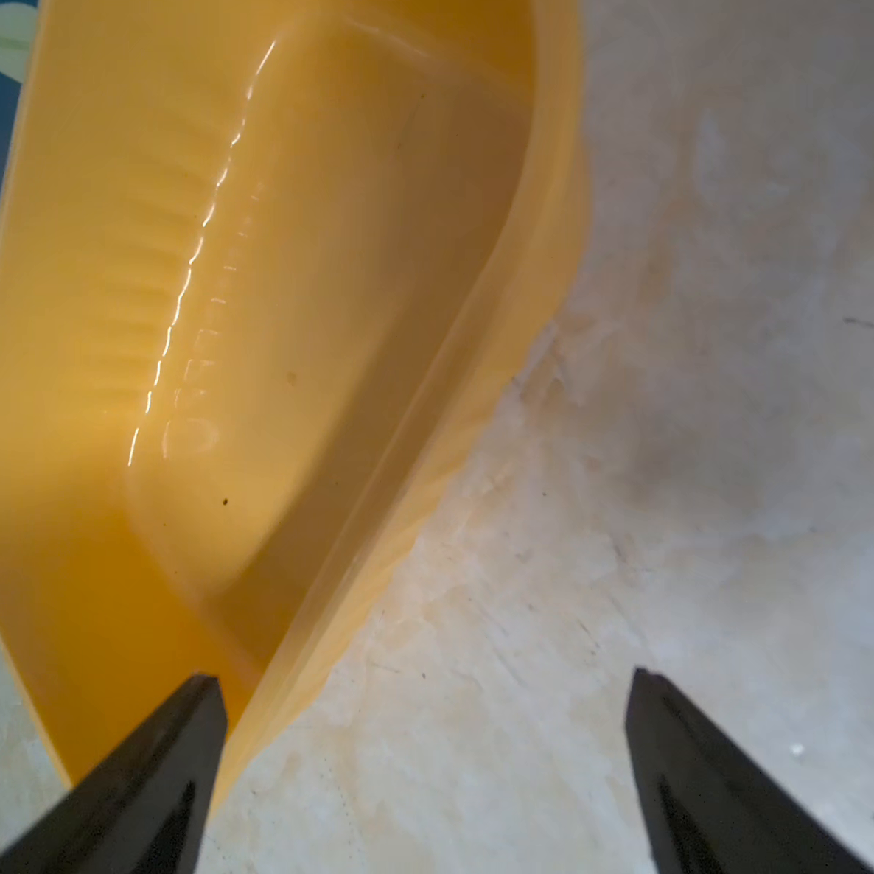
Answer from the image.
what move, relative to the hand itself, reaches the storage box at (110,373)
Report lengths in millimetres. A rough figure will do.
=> left: 127, up: 11, forward: 133
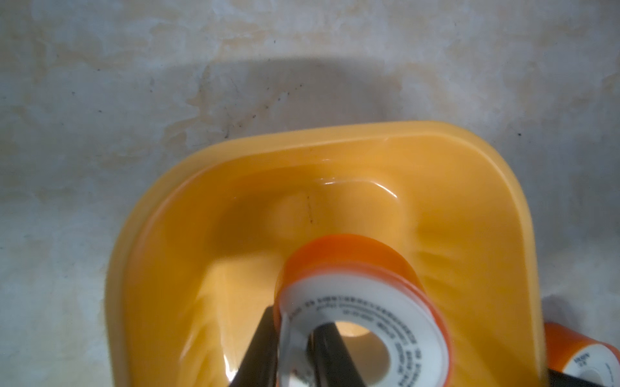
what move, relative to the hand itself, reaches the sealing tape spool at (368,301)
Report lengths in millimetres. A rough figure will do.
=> right: 22, up: 26, back: 13
